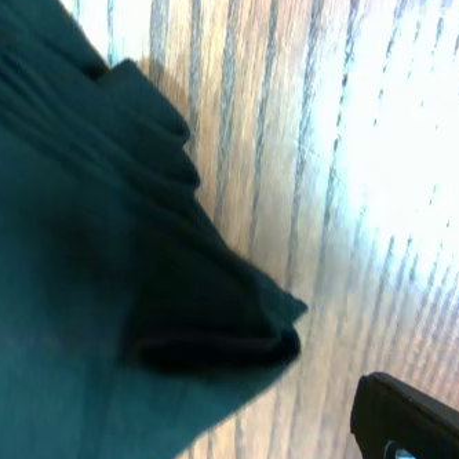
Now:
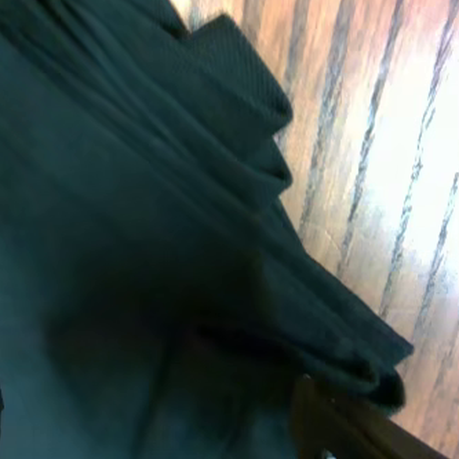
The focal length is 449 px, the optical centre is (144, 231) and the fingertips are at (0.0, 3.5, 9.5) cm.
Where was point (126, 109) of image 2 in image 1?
[59, 140]
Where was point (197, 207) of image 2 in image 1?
[126, 209]
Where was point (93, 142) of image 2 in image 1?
[37, 167]
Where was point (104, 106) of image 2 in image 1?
[42, 138]
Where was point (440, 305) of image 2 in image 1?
[332, 271]
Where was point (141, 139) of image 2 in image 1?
[74, 161]
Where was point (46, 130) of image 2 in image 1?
out of view
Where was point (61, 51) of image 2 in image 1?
[4, 97]
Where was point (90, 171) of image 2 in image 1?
[38, 188]
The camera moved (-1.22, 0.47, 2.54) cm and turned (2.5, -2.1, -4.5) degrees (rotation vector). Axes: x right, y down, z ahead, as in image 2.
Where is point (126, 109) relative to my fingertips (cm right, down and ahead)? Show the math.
Same point in image 1: (59, 140)
Lens distortion: small
Without the rotation = (59, 140) rotated by (-2.5, 2.1, 4.5) degrees = (83, 155)
Shift in y = 155 − 109 = 46 px
Pixels from centre = 155 − 231 = -76 px
Depth = (focal length × move down − pixels from centre × move ahead) / shift = (449 × 0.47 − (-76) × 2.54) / 46 = (211.03 − (-193.04)) / 46 = 404.07 / 46 = 8.8 cm
Right of the camera = (x − centre x) × depth / focal length = (126 − 144) × 8.8 / 449 = -0.4 cm
Down from the camera = (y − centre y) × depth / focal length = (109 − 231) × 8.8 / 449 = -2.4 cm
From the fingertips = (right, down, depth) − fingertips = (-0.4, -2.4, 8.8) − (0.0, 3.5, 9.5) = (-0.4, -5.9, -0.7) cm
Would the fingertips close on that exact spot? no
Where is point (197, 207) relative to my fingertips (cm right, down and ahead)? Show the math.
Same point in image 1: (126, 209)
Lens distortion: small
Without the rotation = (126, 209) rotated by (-2.5, 2.1, 4.5) degrees = (143, 228)
Shift in x = 143 − 197 = -54 px
Pixels from centre = 143 − 144 = -1 px
Depth = (focal length × move right − pixels from centre × move ahead) / shift = (449 × (-1.22) − (-1) × 2.54) / (-54) = (-547.78 − (-2.54)) / (-54) = -545.24 / (-54) = 10.1 cm
Right of the camera = (x − centre x) × depth / focal length = (197 − 144) × 10.1 / 449 = 1.2 cm
Down from the camera = (y − centre y) × depth / focal length = (207 − 231) × 10.1 / 449 = -0.5 cm
From the fingertips = (right, down, depth) − fingertips = (1.2, -0.5, 10.1) − (0.0, 3.5, 9.5) = (1.2, -4.0, 0.6) cm
Would the fingertips close on that exact spot? no
